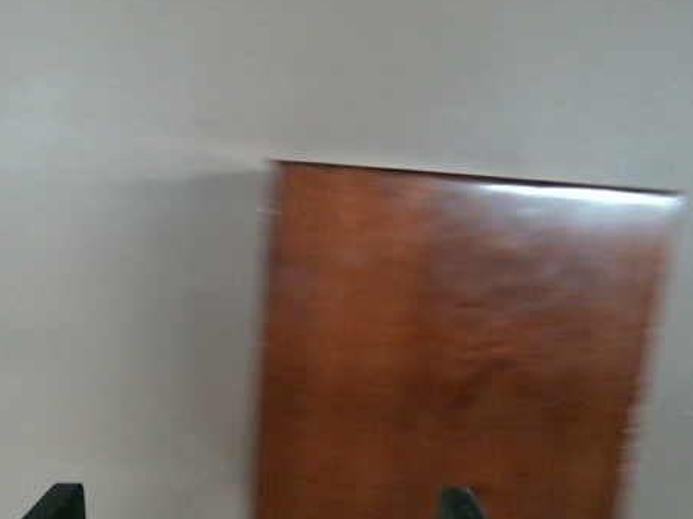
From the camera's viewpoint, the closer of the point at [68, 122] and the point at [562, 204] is the point at [562, 204].
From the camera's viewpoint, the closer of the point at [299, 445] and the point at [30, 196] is the point at [299, 445].
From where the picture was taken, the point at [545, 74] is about sixty centimetres away.
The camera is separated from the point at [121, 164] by fifty-five centimetres.
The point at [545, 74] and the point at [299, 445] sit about forty-three centimetres from each other.
